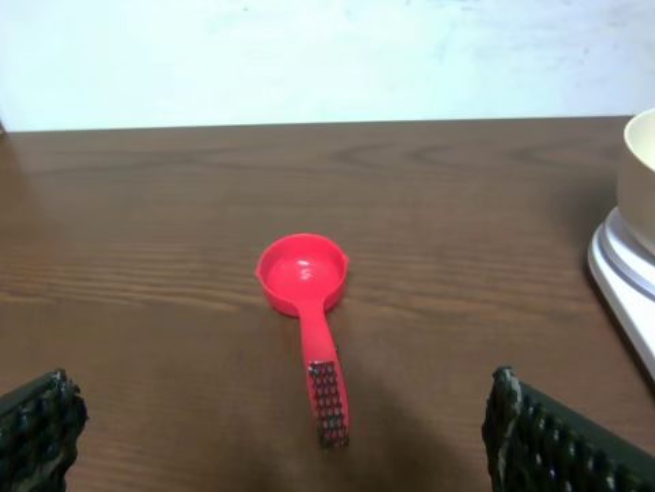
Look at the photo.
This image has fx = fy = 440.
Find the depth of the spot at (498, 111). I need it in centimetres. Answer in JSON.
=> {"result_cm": 57.9}
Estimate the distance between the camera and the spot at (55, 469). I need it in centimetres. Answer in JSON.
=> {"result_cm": 8.5}
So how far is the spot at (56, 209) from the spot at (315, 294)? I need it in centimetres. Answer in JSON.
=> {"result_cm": 32.3}
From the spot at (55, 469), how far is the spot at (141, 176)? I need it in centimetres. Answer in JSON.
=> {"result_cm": 46.6}
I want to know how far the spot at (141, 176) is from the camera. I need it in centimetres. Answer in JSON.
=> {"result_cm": 50.3}
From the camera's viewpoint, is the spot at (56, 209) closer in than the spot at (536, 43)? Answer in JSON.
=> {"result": true}
